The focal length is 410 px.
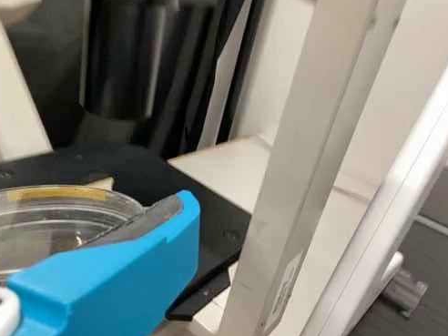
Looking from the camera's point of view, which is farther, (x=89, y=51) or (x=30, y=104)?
(x=30, y=104)

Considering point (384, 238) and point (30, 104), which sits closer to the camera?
point (384, 238)

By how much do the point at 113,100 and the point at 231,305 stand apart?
13.2 cm

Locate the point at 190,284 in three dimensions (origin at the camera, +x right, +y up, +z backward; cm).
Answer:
(-2.0, -7.0, -25.0)

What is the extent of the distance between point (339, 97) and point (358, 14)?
3.1 centimetres

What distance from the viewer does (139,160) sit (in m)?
0.36

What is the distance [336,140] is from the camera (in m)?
0.18

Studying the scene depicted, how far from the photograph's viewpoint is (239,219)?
0.33 meters

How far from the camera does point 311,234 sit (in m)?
0.22

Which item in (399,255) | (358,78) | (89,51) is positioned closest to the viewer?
(358,78)

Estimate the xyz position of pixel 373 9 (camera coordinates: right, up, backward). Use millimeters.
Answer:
(54, 57, -148)

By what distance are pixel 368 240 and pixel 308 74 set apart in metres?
0.10

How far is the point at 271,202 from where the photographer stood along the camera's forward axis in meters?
0.19

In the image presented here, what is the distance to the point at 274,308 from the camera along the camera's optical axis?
8.88 inches

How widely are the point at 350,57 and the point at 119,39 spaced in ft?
0.41

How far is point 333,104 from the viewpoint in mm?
163

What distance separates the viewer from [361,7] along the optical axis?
14.9 centimetres

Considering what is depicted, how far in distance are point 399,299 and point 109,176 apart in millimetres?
236

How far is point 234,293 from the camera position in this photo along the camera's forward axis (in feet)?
0.72

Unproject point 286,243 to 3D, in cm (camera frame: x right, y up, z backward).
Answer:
(2.9, -3.5, -19.3)

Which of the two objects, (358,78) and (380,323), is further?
(380,323)

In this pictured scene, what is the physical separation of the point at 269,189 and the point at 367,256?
7.4 centimetres

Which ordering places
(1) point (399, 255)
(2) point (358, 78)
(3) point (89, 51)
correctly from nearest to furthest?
(2) point (358, 78), (3) point (89, 51), (1) point (399, 255)
